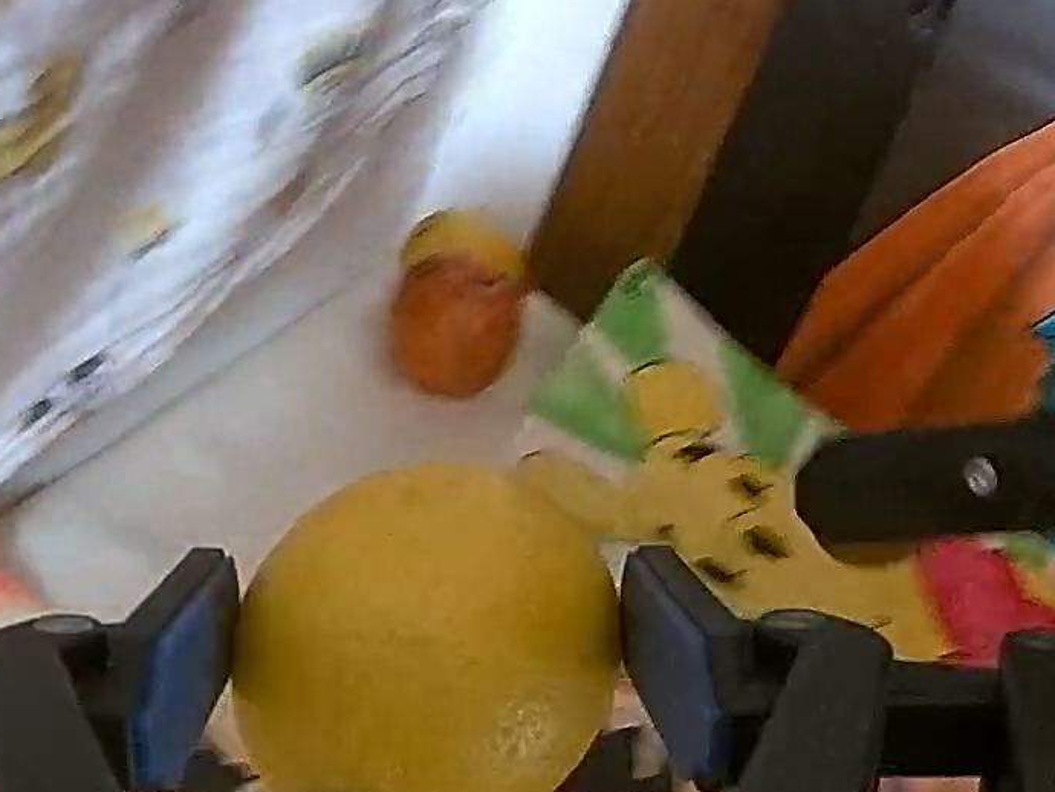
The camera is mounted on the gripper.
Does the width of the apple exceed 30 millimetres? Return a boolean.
true
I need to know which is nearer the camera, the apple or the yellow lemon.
the yellow lemon
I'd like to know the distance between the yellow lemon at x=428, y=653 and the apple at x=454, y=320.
389 millimetres
